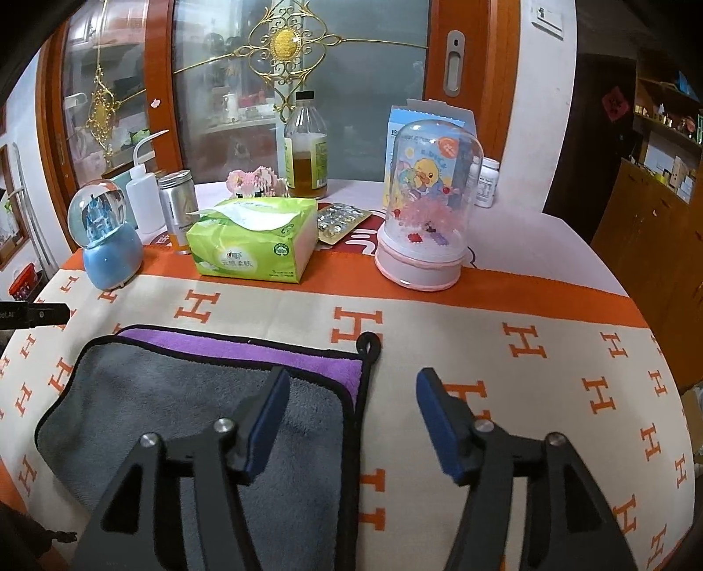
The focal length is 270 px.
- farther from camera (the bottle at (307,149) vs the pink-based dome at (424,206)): bottle
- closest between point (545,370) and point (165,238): point (545,370)
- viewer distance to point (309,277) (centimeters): 30
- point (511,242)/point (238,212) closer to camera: point (238,212)
